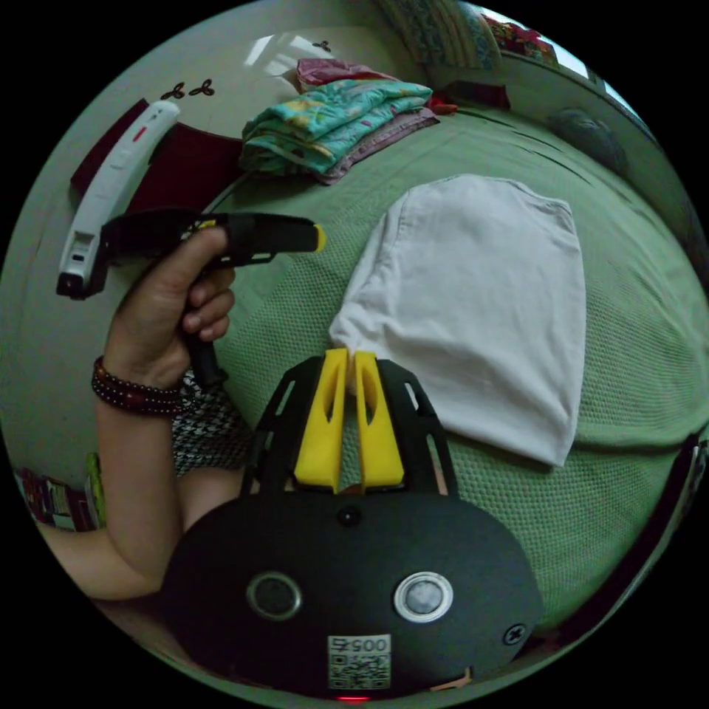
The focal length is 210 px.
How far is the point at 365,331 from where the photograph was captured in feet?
0.619

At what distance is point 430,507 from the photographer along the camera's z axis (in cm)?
4.6

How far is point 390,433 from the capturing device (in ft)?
0.240

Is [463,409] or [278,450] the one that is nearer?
[278,450]

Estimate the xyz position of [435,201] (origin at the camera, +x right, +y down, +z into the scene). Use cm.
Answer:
(9.9, -19.7, 20.3)

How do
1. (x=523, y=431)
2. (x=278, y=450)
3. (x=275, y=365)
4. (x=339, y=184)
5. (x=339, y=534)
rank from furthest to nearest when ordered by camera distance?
(x=339, y=184), (x=275, y=365), (x=523, y=431), (x=278, y=450), (x=339, y=534)

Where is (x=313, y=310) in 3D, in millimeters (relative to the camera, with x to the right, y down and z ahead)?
(-53, -62, 251)

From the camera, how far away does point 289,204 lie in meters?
0.341

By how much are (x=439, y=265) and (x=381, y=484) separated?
20.7 cm

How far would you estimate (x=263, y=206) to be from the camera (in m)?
0.369

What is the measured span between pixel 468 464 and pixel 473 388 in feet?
0.224

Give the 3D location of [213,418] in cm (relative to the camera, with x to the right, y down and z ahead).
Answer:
(-38.5, 15.7, 46.7)

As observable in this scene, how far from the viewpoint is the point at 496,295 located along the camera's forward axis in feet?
0.555

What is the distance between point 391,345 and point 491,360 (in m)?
0.094

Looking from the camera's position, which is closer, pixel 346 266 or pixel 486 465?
pixel 486 465

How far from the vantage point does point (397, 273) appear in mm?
200

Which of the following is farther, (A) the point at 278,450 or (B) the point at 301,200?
(B) the point at 301,200

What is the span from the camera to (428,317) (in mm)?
185

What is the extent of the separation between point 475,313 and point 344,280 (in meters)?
0.151

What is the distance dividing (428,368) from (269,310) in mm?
222

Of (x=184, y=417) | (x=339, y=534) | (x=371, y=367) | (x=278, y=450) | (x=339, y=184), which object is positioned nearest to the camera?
(x=339, y=534)

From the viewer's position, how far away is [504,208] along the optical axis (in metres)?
0.182

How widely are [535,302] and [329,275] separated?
23.9cm
